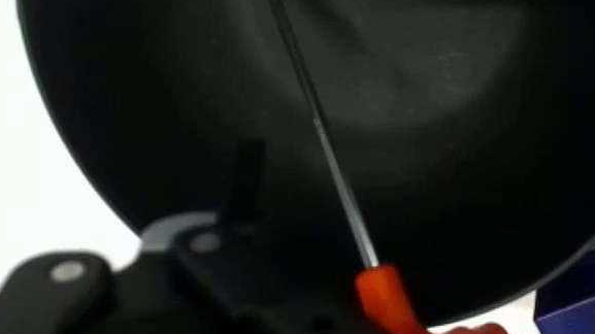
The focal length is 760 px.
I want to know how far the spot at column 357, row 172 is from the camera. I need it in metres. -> Around 0.261 m.
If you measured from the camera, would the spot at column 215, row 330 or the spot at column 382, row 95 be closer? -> The spot at column 215, row 330, by the look of it.
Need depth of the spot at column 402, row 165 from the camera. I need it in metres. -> Approximately 0.255 m.
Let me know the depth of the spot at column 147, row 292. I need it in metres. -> 0.115 m from the camera.
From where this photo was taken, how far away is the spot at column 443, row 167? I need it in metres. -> Somewhere near 0.246 m.
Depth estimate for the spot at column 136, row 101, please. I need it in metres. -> Estimated at 0.254 m.
